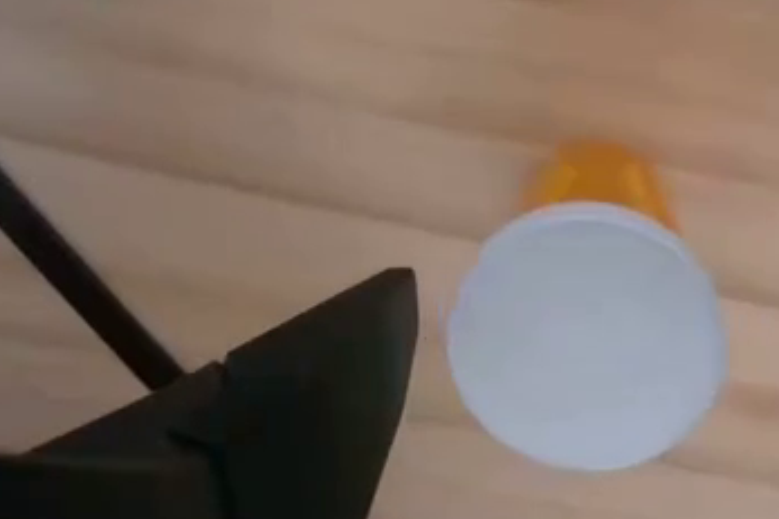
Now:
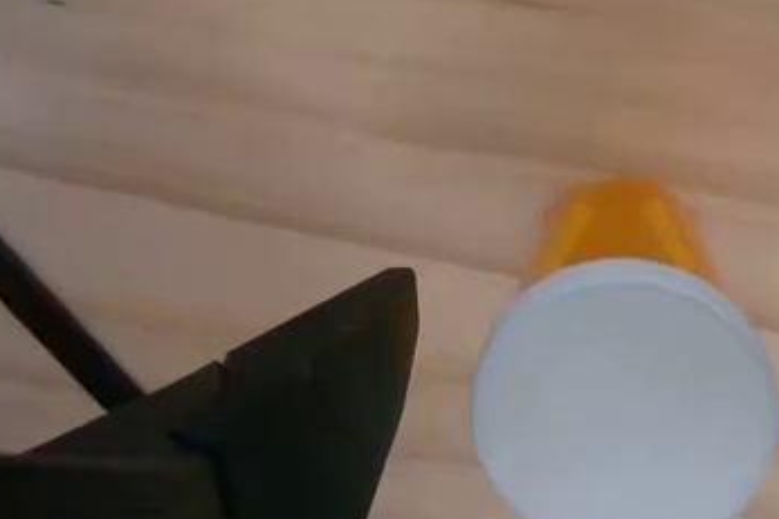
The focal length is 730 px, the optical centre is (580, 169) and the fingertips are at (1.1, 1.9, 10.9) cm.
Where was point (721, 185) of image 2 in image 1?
[707, 165]
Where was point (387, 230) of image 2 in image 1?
[389, 203]
